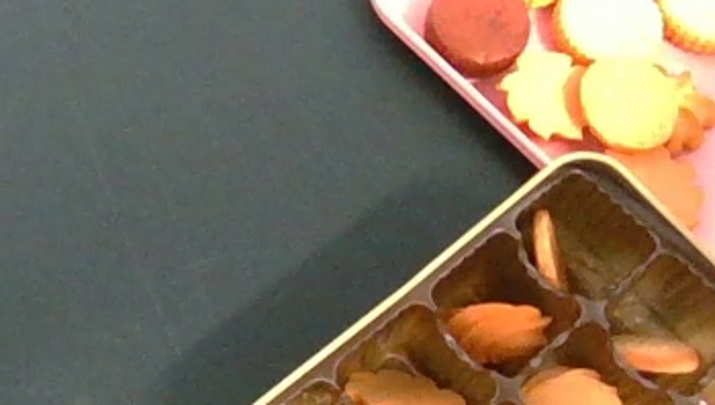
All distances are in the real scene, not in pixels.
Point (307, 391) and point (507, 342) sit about 7.5 centimeters from each other.
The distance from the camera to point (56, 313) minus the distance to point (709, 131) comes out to -8.1 centimeters.
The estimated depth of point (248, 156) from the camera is 37.6 centimeters.
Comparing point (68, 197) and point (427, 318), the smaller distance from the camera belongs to point (427, 318).
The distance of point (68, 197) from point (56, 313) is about 5.0 centimeters.
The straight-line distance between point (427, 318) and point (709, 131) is 18.1 centimeters.
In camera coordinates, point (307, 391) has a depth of 28.9 centimeters.
